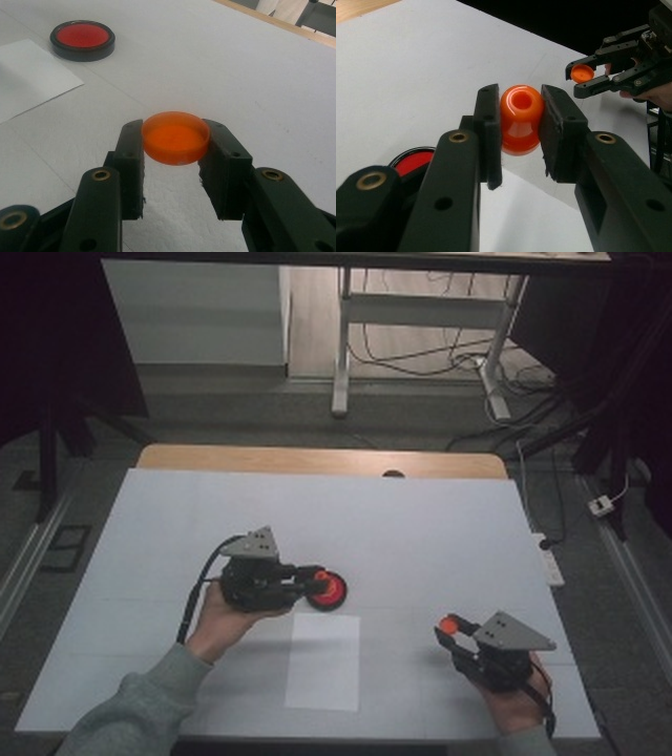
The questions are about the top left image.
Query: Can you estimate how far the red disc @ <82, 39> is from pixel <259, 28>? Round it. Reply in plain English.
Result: Roughly 0.27 meters in a straight line.
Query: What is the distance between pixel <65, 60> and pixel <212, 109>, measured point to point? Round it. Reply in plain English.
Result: Just about 0.16 meters.
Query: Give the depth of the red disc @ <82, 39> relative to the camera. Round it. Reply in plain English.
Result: 0.24 meters or so.
